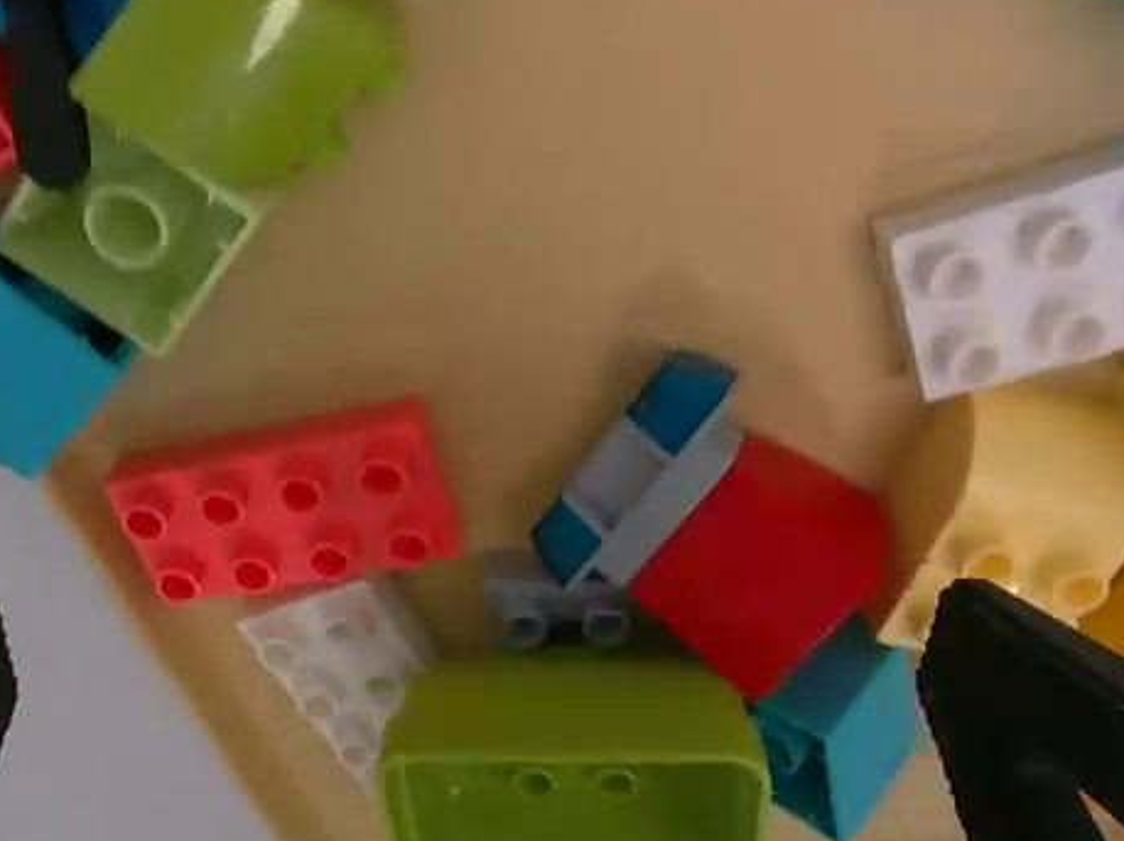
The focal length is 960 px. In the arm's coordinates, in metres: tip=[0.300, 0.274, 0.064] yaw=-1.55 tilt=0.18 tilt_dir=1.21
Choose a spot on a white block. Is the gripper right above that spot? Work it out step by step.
White block: at (1071, 256)
Going straight down, the gripper lands at: (547, 304)
Gap right in the image ≈ 0.084 m
Gap up in the image ≈ 0.015 m
Image right, in the arm's axes = (cos(yaw), sin(yaw)) = (cos(-1.55), sin(-1.55)) = (0.021, -1.000)
Image up, in the arm's axes = (-sin(yaw), cos(yaw)) = (1.000, 0.021)
Move = gap right × image right + gap up × image up = 0.084 × (0.021, -1.000) + 0.015 × (1.000, 0.021) = (0.017, -0.084) m
Goal = tip + move = (0.300, 0.274) + (0.017, -0.084) = (0.317, 0.190) m
Length of the move = √(0.017² + (-0.084)²) = 0.086 m
Lined up (within 0.02 m)? 0.086 ≥ 0.02, so no
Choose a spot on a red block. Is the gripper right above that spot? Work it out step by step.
Red block: at (762, 560)
Going straight down, the gripper lands at: (547, 304)
Gap right in the image ≈ 0.039 m
Gap up in the image ≈ -0.037 m
Image right, in the arm's axes = (cos(yaw), sin(yaw)) = (cos(-1.55), sin(-1.55)) = (0.021, -1.000)
Image up, in the arm's axes = (-sin(yaw), cos(yaw)) = (1.000, 0.021)
Move = gap right × image right + gap up × image up = 0.039 × (0.021, -1.000) + (-0.037) × (1.000, 0.021) = (-0.036, -0.040) m
Goal = tip + move = (0.300, 0.274) + (-0.036, -0.040) = (0.264, 0.234) m
Length of the move = √((-0.036)² + (-0.040)²) = 0.054 m
Lined up (within 0.02 m)? 0.054 ≥ 0.02, so no
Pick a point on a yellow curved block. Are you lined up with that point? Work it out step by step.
Yellow curved block: at (1014, 513)
Going straight down, the gripper lands at: (547, 304)
Gap right in the image ≈ 0.082 m
Gap up in the image ≈ -0.029 m
Image right, in the arm's axes = (cos(yaw), sin(yaw)) = (cos(-1.55), sin(-1.55)) = (0.021, -1.000)
Image up, in the arm's axes = (-sin(yaw), cos(yaw)) = (1.000, 0.021)
Move = gap right × image right + gap up × image up = 0.082 × (0.021, -1.000) + (-0.029) × (1.000, 0.021) = (-0.027, -0.083) m
Goal = tip + move = (0.300, 0.274) + (-0.027, -0.083) = (0.273, 0.191) m
Length of the move = √((-0.027)² + (-0.083)²) = 0.087 m
Lined up (within 0.02 m)? 0.087 ≥ 0.02, so no
